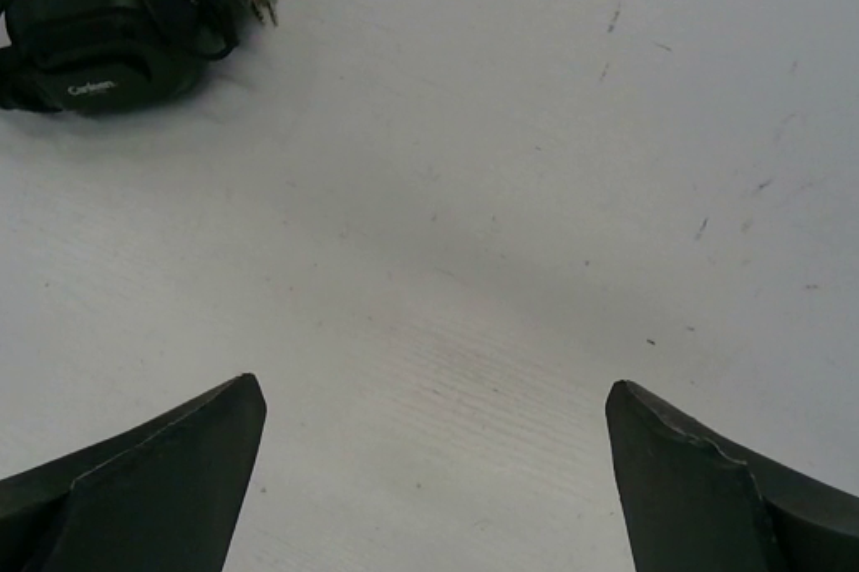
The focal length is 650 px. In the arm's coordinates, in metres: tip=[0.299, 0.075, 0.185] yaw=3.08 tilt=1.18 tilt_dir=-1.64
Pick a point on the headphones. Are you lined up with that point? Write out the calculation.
Headphones: pixel (98, 14)
Where the gripper would land if it went straight down: (439, 459)
Offset right in the image ~ -0.158 m
Offset up in the image ~ 0.189 m
Image right, in the arm's axes = (cos(yaw), sin(yaw)) = (cos(3.08), sin(3.08)) = (-0.998, 0.062)
Image up, in the arm's axes = (-sin(yaw), cos(yaw)) = (-0.062, -0.998)
Move = offset right * image right + offset up * image up = -0.158 * (-0.998, 0.062) + 0.189 * (-0.062, -0.998) = (0.146, -0.198) m
Target = tip + move = (0.299, 0.075) + (0.146, -0.198) = (0.445, -0.123) m
Length of the move = sqrt(0.146**2 + (-0.198)**2) = 0.246 m
Lined up (within 0.02 m)? 0.246 >= 0.02, so no
